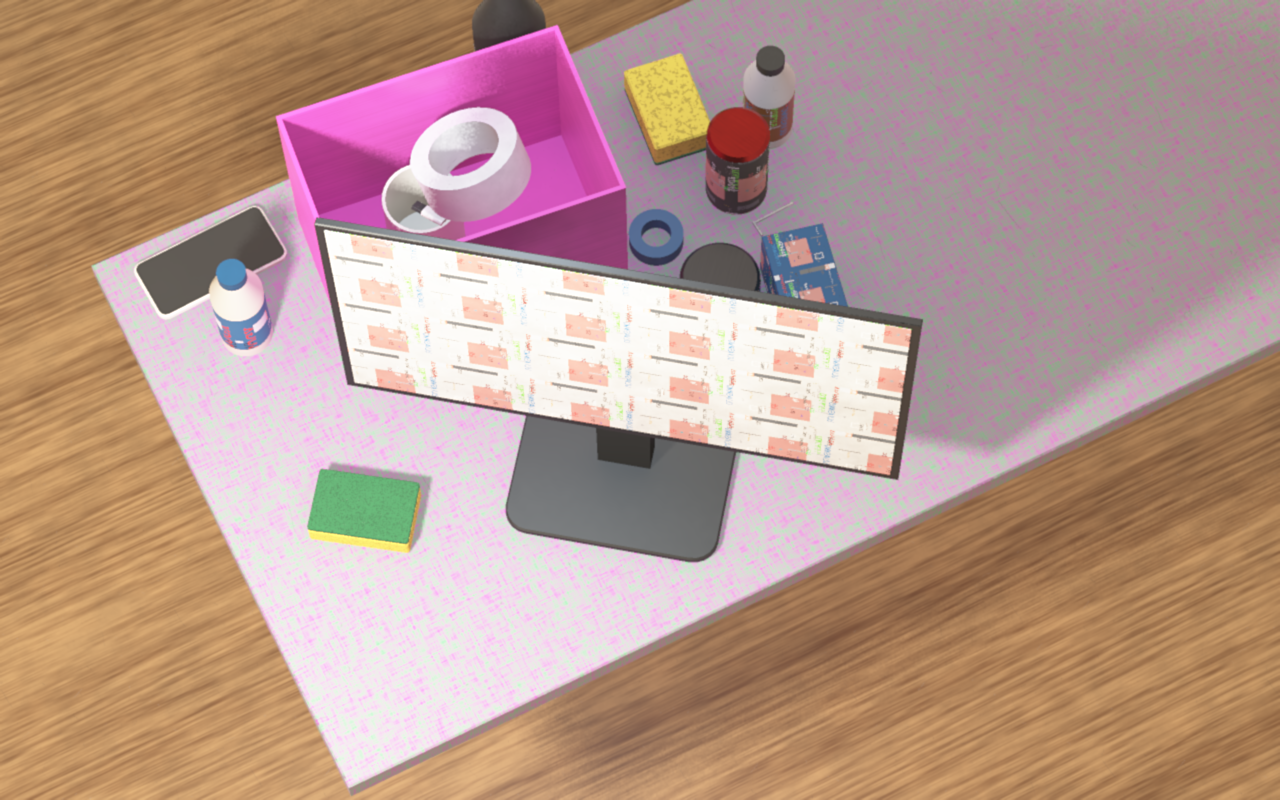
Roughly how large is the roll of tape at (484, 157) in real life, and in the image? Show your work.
Actual size ≈ 11.2 cm
Edge pixels: (421, 189), (520, 139)
Size in pixels = sqrt((520 - 421)^2 + (189 - 139)^2) = 111 px
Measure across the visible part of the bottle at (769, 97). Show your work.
Actual size ≈ 5.3 cm
Edge pixels: (743, 97), (794, 97)
Size in pixels = 794 - 743 = 51 px
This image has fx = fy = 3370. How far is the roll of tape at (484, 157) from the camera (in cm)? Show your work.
Distance = focal length * actual size / size in pixels = 3370 * 11.2 / 111 = 340.0 cm
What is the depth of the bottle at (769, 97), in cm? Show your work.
Distance = focal length * actual size / size in pixels = 3370 * 5.3 / 51 = 350.2 cm
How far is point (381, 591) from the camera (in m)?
3.396
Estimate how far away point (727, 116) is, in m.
3.483
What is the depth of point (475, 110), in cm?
344.6
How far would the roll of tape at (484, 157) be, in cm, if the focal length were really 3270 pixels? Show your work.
Distance = focal length * actual size / size in pixels = 3270 * 11.2 / 111 = 329.9 cm
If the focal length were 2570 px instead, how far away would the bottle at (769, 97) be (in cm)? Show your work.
Distance = focal length * actual size / size in pixels = 2570 * 5.3 / 51 = 267.1 cm
